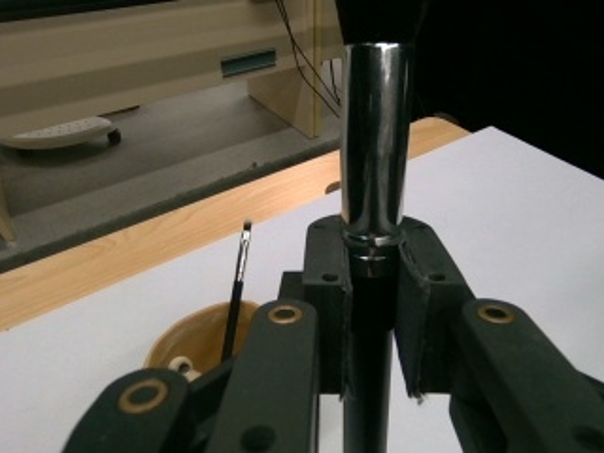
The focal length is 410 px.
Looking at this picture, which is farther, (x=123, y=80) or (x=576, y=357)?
(x=123, y=80)

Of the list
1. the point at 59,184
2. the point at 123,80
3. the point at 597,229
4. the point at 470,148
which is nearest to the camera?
the point at 597,229

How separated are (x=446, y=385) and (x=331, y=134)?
70.15 inches

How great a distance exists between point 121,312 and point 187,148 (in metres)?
1.50

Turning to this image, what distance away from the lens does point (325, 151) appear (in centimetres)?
170.3

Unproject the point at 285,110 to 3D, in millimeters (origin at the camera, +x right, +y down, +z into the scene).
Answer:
(-70, -530, 1876)

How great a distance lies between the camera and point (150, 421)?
2.12 inches

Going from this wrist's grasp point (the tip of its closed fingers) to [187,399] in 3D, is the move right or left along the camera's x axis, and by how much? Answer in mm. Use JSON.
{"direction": "left", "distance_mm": 33}

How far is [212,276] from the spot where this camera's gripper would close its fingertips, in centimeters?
27.2

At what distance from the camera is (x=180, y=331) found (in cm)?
23.6

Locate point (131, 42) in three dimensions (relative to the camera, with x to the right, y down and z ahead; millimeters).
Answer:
(-496, -537, 1218)

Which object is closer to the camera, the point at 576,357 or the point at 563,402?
the point at 563,402

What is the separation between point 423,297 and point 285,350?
0.03m

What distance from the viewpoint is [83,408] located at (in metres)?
0.28

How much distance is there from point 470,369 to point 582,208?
456mm

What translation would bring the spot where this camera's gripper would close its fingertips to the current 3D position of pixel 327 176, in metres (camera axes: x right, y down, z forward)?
(0.016, -0.070, 0.401)

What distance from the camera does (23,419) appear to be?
27.4 cm

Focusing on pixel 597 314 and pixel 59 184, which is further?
pixel 59 184

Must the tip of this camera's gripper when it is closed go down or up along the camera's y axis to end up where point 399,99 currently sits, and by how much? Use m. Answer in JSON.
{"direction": "up", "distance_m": 0.033}

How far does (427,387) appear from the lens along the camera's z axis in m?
0.08

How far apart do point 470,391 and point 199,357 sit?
0.21 m

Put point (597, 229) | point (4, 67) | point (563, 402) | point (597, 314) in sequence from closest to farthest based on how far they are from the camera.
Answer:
point (563, 402) < point (597, 314) < point (597, 229) < point (4, 67)

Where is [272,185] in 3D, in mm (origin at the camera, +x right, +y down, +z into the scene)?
(-35, -49, 503)

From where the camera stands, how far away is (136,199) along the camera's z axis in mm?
1490

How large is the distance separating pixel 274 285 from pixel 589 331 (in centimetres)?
25.7

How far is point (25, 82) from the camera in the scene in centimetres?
113.4

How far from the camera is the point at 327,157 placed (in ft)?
1.80
